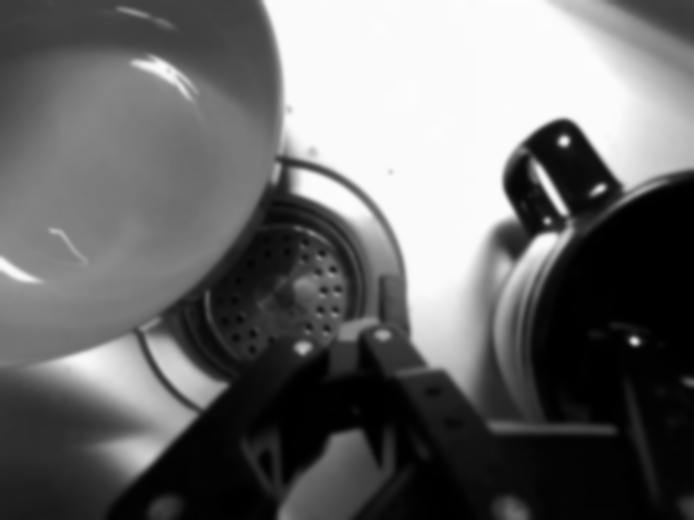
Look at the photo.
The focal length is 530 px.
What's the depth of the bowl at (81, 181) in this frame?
Approx. 9.6 inches.

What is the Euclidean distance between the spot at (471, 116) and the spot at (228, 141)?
Approx. 4.5 inches.

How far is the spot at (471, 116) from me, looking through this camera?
Approx. 9.9 inches.

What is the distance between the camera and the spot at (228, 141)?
Approx. 9.7 inches.

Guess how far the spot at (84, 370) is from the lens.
Approx. 9.5 inches.

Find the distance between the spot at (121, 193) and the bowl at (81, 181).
Approx. 0.7 inches.

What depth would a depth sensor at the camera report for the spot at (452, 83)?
Approx. 10.0 inches.

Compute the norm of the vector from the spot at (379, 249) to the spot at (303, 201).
Approx. 1.7 inches.

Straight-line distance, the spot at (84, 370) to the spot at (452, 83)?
Approx. 8.5 inches.

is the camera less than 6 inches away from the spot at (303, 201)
No.

